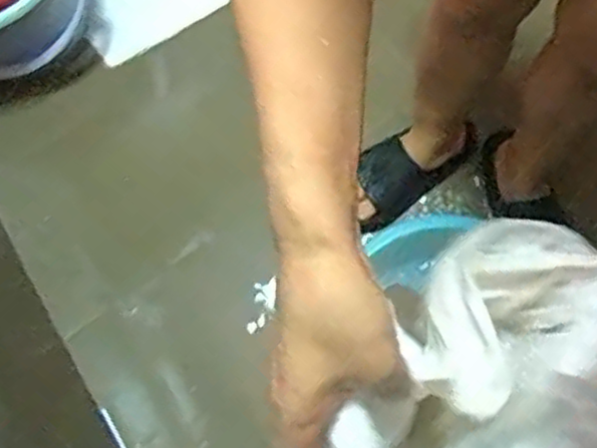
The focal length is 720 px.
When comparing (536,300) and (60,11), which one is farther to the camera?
(60,11)

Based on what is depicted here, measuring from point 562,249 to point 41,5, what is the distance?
35.49 inches

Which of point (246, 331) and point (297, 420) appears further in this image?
point (246, 331)

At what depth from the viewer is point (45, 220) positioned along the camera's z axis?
125.7 cm

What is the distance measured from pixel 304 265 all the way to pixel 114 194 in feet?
3.478

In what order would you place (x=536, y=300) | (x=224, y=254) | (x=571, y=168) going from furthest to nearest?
(x=224, y=254) > (x=571, y=168) > (x=536, y=300)

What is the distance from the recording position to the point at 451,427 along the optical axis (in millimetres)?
491

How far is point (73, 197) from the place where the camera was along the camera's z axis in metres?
1.282

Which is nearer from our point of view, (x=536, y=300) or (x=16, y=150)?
(x=536, y=300)

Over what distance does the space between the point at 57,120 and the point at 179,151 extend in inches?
9.32

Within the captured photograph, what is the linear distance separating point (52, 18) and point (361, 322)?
93.3 centimetres

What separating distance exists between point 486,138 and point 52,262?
76.1 centimetres

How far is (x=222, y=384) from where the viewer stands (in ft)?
3.548

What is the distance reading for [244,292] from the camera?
3.714 ft

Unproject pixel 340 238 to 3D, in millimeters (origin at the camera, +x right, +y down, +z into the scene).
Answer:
(20, 6, 332)

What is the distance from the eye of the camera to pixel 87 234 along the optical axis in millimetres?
1304

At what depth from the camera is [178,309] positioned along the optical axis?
1.126 meters

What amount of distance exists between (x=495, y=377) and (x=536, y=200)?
570 mm

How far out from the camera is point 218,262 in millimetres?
1154

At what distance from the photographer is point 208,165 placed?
55.95 inches

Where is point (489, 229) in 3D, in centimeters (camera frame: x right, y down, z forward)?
(12.4, 0.3, 46.3)

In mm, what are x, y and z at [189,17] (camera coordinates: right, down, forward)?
(-252, -479, 1628)

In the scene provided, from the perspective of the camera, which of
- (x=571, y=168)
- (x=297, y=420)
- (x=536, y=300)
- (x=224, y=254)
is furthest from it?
(x=224, y=254)
